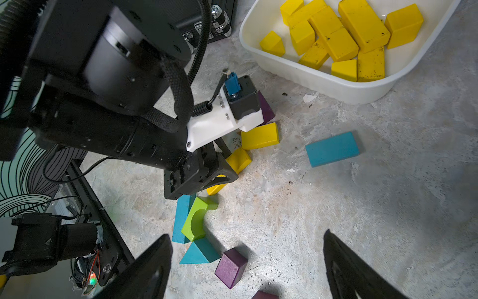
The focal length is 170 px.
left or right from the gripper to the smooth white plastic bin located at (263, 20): right
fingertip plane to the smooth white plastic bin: 12 in
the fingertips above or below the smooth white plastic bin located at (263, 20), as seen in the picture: below
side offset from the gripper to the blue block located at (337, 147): right: 5 in
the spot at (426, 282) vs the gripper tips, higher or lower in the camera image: lower
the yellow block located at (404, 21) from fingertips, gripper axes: right: 8 in, up: 5 in, forward: 8 in
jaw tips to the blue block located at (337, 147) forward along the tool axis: 5 in
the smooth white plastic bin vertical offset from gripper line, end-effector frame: up: 6 in
